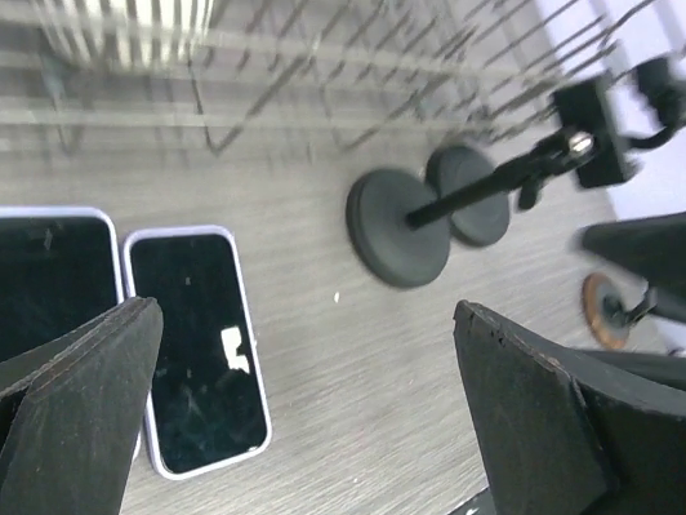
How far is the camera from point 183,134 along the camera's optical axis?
356 mm

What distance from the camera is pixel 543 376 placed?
9.6 cm

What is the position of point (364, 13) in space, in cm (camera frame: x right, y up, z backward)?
(2.1, 24.9, -51.1)

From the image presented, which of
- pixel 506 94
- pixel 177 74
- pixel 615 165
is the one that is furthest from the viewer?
pixel 506 94

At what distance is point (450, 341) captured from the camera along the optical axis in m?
0.462

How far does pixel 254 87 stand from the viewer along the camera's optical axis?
40.6 centimetres

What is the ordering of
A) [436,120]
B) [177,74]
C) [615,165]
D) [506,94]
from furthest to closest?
[506,94], [436,120], [177,74], [615,165]

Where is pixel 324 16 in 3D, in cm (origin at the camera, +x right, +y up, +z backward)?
(-1.8, 23.0, -47.6)

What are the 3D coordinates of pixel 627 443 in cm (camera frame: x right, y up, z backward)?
(3.9, -2.6, -7.2)

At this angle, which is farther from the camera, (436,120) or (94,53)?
(436,120)

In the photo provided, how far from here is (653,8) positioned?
2.260 ft

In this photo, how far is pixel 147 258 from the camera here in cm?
30.9

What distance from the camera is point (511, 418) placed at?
0.112 meters

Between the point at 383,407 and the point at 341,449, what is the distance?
2.00 inches

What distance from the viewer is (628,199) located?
28.83 inches

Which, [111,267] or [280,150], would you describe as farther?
[280,150]

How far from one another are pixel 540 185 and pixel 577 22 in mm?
558

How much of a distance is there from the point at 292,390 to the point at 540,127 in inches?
18.98

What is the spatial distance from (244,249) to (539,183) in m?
0.207

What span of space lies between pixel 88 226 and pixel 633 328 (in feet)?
2.134

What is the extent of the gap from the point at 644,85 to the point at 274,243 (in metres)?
0.287

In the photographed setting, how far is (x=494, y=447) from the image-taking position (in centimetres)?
12.1

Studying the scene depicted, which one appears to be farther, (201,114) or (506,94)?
(506,94)
